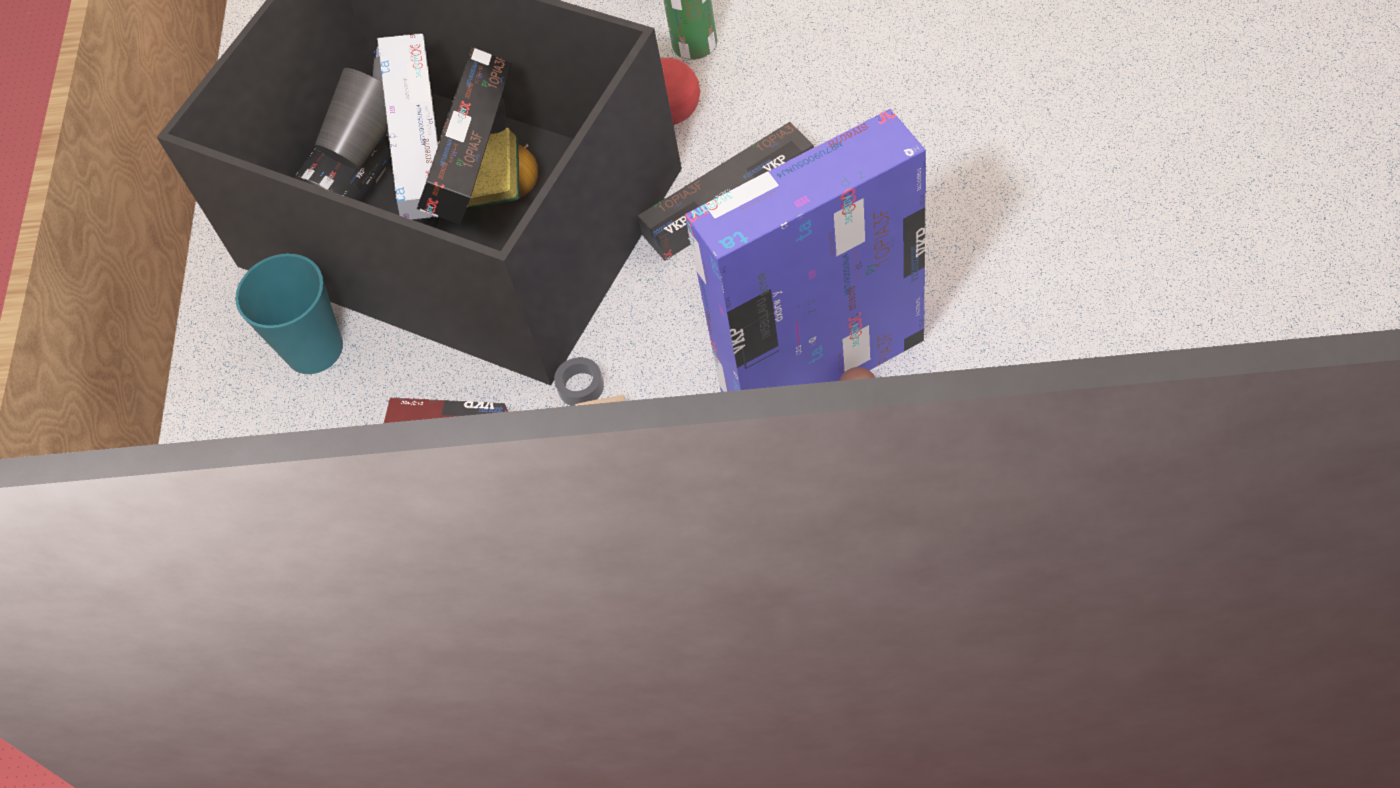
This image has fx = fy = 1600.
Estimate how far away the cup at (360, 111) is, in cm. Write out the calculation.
Physical size ≈ 9.5 cm
Endpoints: (341, 163), (373, 78)
Apparent size = √((373 - 341)² + (163 - 78)²) = 91 px
Distance = focal length × physical size / apparent size = 1600 × 9.5 / 91 = 167.0 cm
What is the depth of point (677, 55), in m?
1.839
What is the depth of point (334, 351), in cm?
166.7
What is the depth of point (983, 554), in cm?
108.7
